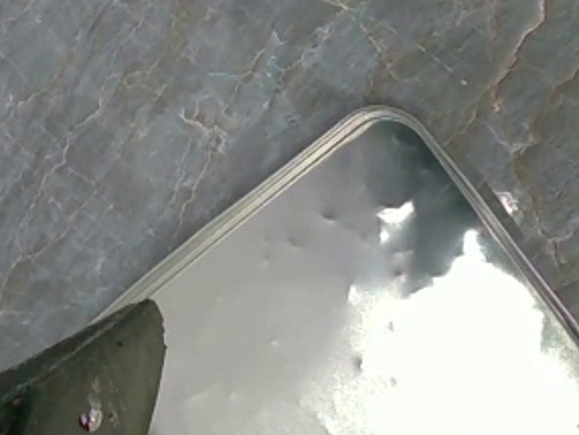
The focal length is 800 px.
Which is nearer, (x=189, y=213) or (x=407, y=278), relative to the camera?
(x=407, y=278)

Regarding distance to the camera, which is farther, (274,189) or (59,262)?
(59,262)

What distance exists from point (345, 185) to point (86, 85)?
0.11 meters

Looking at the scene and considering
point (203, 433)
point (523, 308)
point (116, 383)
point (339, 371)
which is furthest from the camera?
point (203, 433)

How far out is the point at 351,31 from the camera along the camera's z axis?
286 millimetres

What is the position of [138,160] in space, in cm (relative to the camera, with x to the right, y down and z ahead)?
(-5.9, -2.3, 32.5)

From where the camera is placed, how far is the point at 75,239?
341 millimetres

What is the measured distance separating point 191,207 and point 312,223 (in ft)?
0.17

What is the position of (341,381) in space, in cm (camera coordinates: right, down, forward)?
(2.0, 6.3, 30.5)

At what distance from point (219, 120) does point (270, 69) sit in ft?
0.09

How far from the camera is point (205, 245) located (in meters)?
0.32

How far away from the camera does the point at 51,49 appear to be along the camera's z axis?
1.091 ft

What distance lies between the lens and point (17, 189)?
34.8 centimetres

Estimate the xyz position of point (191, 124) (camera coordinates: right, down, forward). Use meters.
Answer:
(-0.037, -0.036, 0.315)

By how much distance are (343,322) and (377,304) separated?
16 millimetres

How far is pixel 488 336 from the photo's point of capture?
282mm

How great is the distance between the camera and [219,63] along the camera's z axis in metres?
0.31

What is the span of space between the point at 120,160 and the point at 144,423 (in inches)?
7.85

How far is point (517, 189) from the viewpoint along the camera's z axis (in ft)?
0.89

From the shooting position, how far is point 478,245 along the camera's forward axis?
27.9 cm

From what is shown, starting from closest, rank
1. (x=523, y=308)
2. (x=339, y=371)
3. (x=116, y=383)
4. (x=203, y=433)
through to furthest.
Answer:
(x=116, y=383), (x=523, y=308), (x=339, y=371), (x=203, y=433)

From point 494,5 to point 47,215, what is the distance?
20.0cm

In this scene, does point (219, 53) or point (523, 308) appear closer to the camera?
point (523, 308)
